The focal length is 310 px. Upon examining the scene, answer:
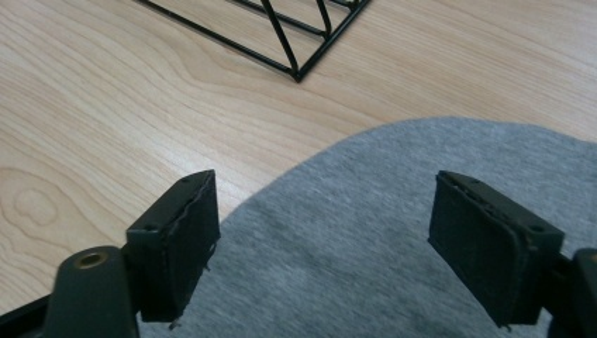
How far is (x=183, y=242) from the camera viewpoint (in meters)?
0.070

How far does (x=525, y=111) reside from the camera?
149 millimetres

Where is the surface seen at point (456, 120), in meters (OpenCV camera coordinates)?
(0.074, -0.022, 0.141)

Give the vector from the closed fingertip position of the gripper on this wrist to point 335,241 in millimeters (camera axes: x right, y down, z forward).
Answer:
(6, 21, 6)

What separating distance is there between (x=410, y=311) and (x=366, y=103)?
9.6cm

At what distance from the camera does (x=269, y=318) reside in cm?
10.7

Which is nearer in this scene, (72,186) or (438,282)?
(438,282)

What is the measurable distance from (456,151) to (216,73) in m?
0.127

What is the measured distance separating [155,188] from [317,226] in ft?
0.247

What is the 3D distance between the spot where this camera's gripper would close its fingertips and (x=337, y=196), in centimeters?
1.6

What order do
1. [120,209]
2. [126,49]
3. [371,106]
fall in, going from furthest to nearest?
[126,49] → [371,106] → [120,209]

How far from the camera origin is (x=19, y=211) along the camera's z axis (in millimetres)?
135

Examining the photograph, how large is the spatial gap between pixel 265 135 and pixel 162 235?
3.62 inches

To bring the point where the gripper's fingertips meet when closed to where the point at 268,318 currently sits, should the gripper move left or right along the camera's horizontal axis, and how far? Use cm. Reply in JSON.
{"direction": "left", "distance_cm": 1.9}

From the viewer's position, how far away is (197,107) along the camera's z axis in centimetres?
15.7

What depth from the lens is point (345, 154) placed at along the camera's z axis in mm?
134

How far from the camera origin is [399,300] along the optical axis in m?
0.109

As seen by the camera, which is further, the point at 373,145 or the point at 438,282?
the point at 373,145

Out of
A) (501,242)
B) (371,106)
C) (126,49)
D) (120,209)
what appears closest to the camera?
(501,242)

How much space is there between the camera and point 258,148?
0.476 ft

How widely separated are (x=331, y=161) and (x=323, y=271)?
0.046 metres

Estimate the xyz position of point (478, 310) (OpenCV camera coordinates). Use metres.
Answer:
(0.064, 0.050, 0.108)

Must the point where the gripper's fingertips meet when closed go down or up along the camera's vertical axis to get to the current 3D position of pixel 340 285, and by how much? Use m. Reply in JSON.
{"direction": "down", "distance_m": 0.036}

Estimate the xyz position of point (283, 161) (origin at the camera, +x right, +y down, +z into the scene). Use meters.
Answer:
(-0.007, -0.003, 0.142)

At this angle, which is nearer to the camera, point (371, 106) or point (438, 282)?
point (438, 282)

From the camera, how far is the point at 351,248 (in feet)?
0.383

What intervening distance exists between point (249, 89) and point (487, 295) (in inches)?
5.31
